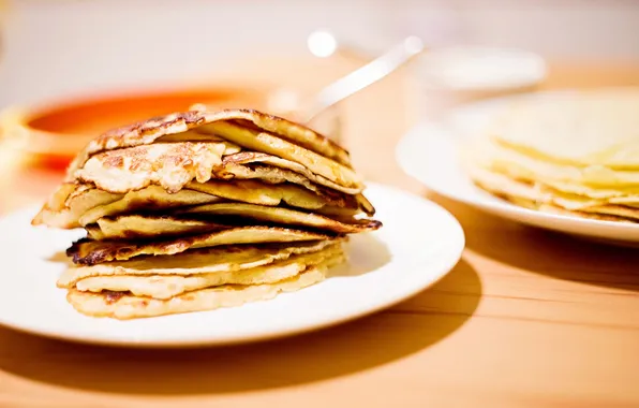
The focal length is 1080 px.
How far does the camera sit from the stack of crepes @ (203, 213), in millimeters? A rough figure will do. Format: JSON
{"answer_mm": 506}
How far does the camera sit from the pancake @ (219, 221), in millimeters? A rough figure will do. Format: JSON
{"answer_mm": 507}
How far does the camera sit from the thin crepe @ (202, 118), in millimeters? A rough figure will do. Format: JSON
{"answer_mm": 493}
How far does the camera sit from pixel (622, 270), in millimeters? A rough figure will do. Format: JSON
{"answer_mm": 537}
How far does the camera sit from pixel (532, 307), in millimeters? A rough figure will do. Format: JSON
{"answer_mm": 498}
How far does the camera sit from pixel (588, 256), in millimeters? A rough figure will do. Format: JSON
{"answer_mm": 556}
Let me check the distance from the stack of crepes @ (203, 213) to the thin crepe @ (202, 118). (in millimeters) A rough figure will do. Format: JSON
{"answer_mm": 45}
